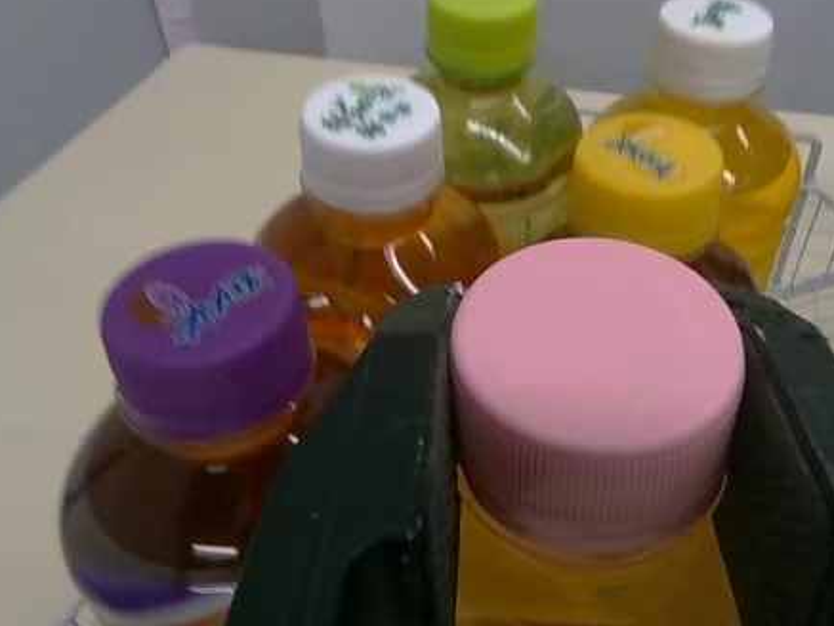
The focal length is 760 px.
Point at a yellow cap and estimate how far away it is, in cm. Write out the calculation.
Location: (647, 168)
Edges: (573, 169), (721, 194)
Size in the image = √((721 − 573)² + (194 − 169)²) = 150 px
Real size ≈ 2.9 cm
Distance from the camera = focal length × real size ÷ size in the image = 760 × 2.9 ÷ 150 = 14.7 cm
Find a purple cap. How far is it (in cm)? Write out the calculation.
Location: (207, 340)
Edges: (112, 366), (303, 314)
Size in the image = √((303 − 112)² + (366 − 314)²) = 198 px
Real size ≈ 2.8 cm
Distance from the camera = focal length × real size ÷ size in the image = 760 × 2.8 ÷ 198 = 10.7 cm
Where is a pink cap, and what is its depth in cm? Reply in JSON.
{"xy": [596, 354], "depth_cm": 7.8}
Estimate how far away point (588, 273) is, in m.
0.089
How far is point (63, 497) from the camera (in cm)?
13.2
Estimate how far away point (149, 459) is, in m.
0.124
